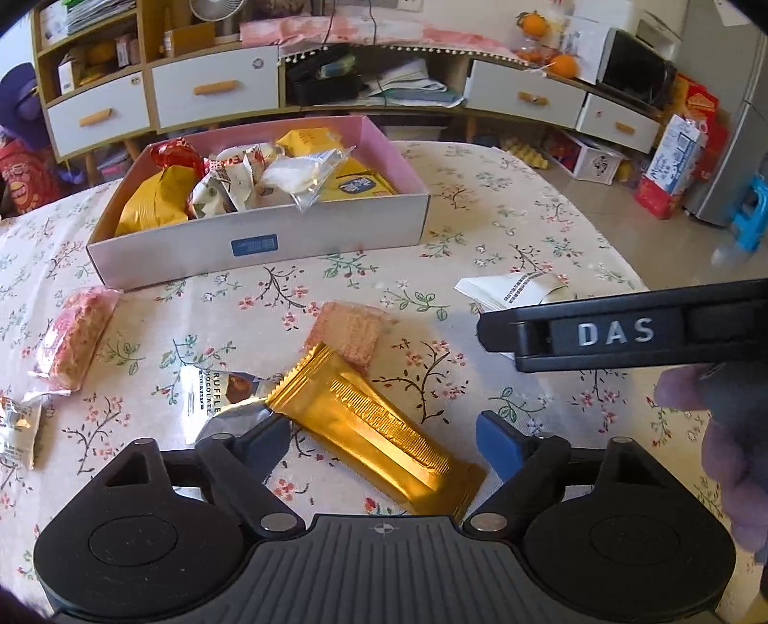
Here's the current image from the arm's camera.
how far away is the pink-lined cardboard snack box @ (259, 245) from the silver chocolate wrapper @ (216, 399)
(A) 71 millimetres
(B) 119 millimetres
(C) 43 millimetres
(D) 25 millimetres
B

Determine the distance from the reddish wafer pack @ (351, 331) to the floral-clothed counter @ (504, 202).
(A) 167 millimetres
(B) 111 millimetres
(C) 252 millimetres
(D) 380 millimetres
C

the long gold foil packet @ (379, 427), width
(A) 23 millimetres
(B) 33 millimetres
B

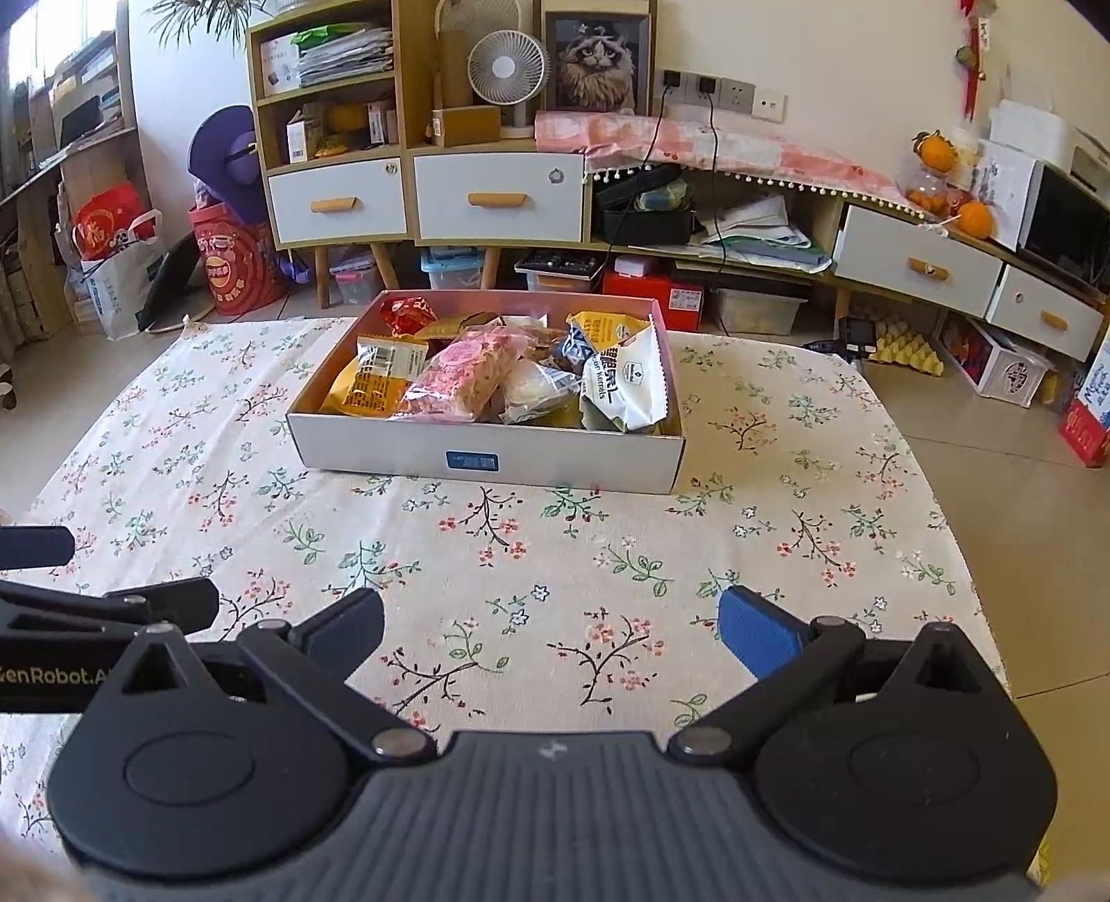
how far away is the white packet @ (625, 382) from the floral tablecloth @ (798, 500)
(A) 148 millimetres
(B) 70 millimetres
A

Determine the distance from the yellow bag @ (379, 379) to the shallow white cardboard box @ (486, 455).
(A) 51 millimetres
(B) 87 millimetres
(C) 30 millimetres
B

the white packet @ (625, 382), width
(A) 156 millimetres
(B) 49 millimetres
(C) 87 millimetres
(D) 277 millimetres
B

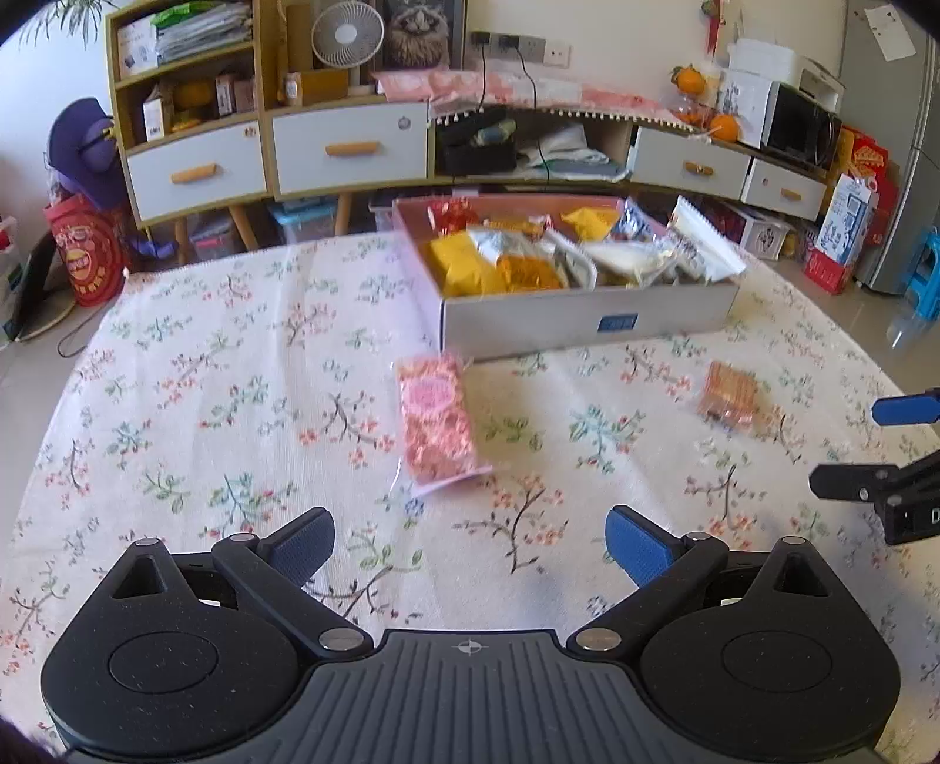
how far away is the orange cracker packet @ (727, 392) from the snack-filled box @ (588, 322)
(A) 105 millimetres
(B) 52 millimetres
(C) 26 millimetres
(D) 13 millimetres
A

Determine the distance from the pink snack packet @ (436, 421) to the floral-clothed table @ (177, 365).
(A) 343 millimetres
(B) 217 millimetres
B

the pink snack packet @ (436, 421), width
(A) 33 millimetres
(B) 11 millimetres
(C) 19 millimetres
(D) 7 millimetres
A

